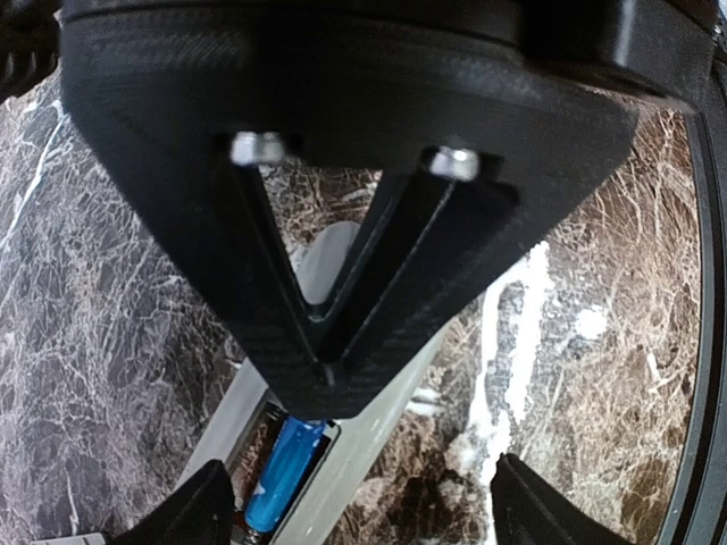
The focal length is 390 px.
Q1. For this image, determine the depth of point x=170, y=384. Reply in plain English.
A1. Point x=170, y=384 sits about 5.0 inches away.

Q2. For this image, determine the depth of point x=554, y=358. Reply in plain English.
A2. Point x=554, y=358 sits about 4.8 inches away.

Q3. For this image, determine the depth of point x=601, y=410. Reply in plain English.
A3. Point x=601, y=410 sits about 4.5 inches away.

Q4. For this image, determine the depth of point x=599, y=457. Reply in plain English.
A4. Point x=599, y=457 sits about 4.4 inches away.

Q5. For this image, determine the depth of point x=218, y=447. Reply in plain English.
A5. Point x=218, y=447 sits about 4.2 inches away.

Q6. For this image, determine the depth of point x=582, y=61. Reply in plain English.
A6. Point x=582, y=61 sits about 1.1 inches away.

